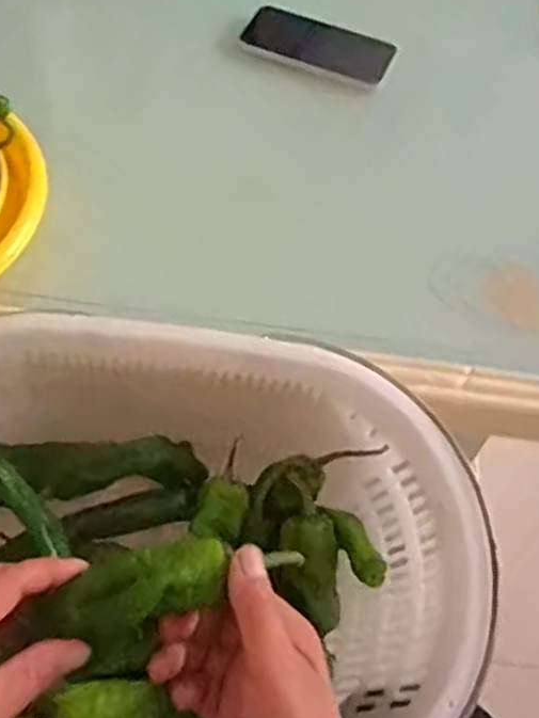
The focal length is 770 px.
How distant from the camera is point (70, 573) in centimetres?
39.7

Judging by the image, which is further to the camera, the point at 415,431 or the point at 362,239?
the point at 362,239

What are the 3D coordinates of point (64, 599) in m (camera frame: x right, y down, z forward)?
(-0.103, 0.120, 0.389)

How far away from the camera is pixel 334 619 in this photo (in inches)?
21.23

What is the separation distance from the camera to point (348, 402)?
1.708 feet

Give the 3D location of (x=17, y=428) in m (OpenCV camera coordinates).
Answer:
(-0.190, 0.052, 0.577)

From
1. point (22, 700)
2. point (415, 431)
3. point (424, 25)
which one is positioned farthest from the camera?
point (424, 25)

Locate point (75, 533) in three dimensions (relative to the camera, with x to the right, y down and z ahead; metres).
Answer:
(-0.139, 0.125, 0.556)

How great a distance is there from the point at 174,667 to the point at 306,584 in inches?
6.06

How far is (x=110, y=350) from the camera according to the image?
1.711ft

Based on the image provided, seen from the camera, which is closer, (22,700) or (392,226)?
(22,700)

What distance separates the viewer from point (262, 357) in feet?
1.715

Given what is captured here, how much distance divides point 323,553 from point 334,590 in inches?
1.41

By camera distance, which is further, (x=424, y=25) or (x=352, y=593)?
(x=424, y=25)

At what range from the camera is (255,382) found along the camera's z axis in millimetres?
533

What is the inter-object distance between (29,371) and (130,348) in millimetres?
79

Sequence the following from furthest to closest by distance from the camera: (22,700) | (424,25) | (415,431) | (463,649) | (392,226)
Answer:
(424,25) > (392,226) > (415,431) > (463,649) > (22,700)

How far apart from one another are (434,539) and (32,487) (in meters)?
0.268

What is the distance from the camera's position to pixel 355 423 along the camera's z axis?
52.5cm

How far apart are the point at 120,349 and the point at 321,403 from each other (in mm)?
142

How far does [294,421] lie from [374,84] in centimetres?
35.4

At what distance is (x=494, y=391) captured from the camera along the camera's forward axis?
20.92 inches

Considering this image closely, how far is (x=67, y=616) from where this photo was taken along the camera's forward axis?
1.271ft
